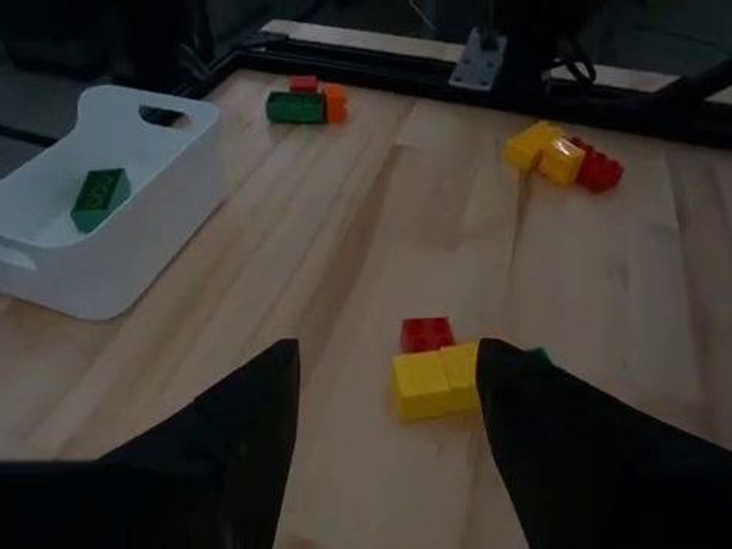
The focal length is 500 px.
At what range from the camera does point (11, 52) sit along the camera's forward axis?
2.581 m

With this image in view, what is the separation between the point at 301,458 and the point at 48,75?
304.6cm

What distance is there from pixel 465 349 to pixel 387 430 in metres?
0.069

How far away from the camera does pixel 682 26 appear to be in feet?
10.547

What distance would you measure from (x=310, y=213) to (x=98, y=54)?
2618mm

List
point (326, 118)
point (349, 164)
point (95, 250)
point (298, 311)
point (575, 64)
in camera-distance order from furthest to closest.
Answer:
1. point (575, 64)
2. point (326, 118)
3. point (349, 164)
4. point (298, 311)
5. point (95, 250)

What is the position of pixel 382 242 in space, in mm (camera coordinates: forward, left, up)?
(424, -14, 27)

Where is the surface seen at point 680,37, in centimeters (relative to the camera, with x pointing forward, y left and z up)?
(311.8, -194.6, 146.7)

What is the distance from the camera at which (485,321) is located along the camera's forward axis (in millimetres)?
367

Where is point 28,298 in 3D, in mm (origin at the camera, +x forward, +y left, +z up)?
(355, 251, -18)

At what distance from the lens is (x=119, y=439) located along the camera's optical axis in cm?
29.0

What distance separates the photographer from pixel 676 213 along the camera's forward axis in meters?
0.469

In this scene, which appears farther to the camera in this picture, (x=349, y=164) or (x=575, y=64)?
(x=575, y=64)

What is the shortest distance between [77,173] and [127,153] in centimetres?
5.0

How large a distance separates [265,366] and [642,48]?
3.600 meters

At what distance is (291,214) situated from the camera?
44.7cm

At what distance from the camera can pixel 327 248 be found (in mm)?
417

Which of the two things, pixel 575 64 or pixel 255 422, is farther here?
pixel 575 64

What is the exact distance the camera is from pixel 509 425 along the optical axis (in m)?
0.090

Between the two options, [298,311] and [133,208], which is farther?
[298,311]

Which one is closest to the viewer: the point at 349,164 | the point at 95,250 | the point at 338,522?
the point at 338,522

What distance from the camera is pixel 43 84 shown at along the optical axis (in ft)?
8.169

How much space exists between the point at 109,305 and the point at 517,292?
0.303 m
